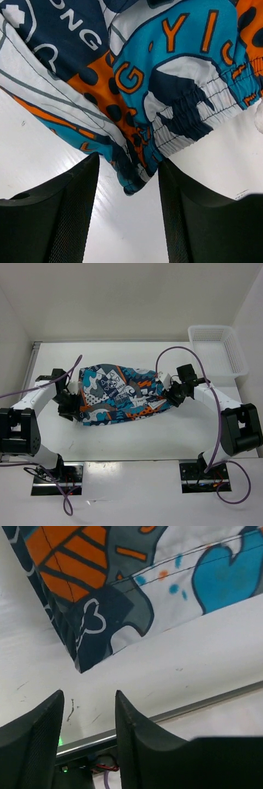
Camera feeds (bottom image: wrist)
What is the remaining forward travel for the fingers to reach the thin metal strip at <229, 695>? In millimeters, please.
91mm or so.

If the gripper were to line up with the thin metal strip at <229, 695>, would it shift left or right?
It's right for the thin metal strip at <229, 695>.

